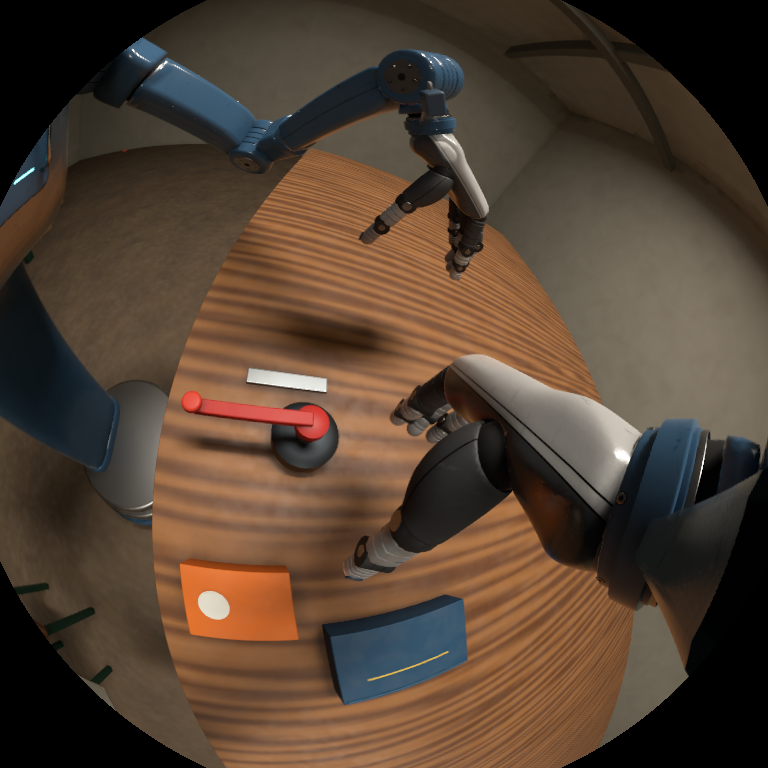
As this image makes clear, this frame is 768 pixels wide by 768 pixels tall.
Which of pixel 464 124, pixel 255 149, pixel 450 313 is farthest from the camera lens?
pixel 464 124

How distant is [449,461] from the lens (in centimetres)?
10.0

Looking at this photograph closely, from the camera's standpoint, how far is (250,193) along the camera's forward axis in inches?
81.26

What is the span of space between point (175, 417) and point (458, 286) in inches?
36.10

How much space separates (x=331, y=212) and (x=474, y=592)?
1162 mm

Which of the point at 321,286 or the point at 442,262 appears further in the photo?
the point at 442,262

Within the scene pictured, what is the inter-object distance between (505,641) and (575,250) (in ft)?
15.633

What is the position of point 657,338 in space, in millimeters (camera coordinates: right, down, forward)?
(3427, -570, 1824)

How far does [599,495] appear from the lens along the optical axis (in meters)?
0.049

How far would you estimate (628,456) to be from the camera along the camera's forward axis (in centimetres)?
4.9

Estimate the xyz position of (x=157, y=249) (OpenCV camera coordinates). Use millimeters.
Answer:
(-1797, -1067, 1246)

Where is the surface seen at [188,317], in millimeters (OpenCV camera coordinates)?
(-1179, -401, 1186)

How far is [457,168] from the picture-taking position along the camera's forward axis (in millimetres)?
225

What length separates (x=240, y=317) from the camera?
1.388 feet

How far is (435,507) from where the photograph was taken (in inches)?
4.00

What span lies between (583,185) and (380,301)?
5.184m

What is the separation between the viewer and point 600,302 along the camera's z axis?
2.623 meters

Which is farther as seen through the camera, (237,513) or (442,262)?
(442,262)

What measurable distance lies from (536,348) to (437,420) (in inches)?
36.15

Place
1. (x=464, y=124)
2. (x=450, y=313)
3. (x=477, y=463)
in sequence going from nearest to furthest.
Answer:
(x=477, y=463) < (x=450, y=313) < (x=464, y=124)

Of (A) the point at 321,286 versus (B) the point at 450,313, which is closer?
(A) the point at 321,286

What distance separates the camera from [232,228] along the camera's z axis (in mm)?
1683

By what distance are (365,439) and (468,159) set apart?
6.123 meters
